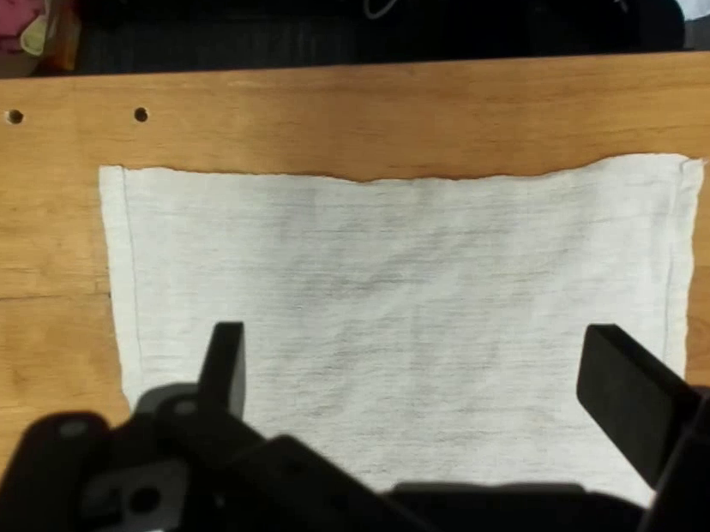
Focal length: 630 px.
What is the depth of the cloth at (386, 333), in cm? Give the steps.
Actual size ≈ 39.7 cm
Edge pixels: (117, 340), (686, 327)
Apparent size = √((686 − 117)² + (340 − 327)²) = 569 px
Distance = focal length × actual size ÷ apparent size = 630 × 39.7 ÷ 569 = 44.0 cm
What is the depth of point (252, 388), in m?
0.441
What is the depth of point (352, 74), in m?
0.404
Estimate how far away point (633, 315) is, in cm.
43.9
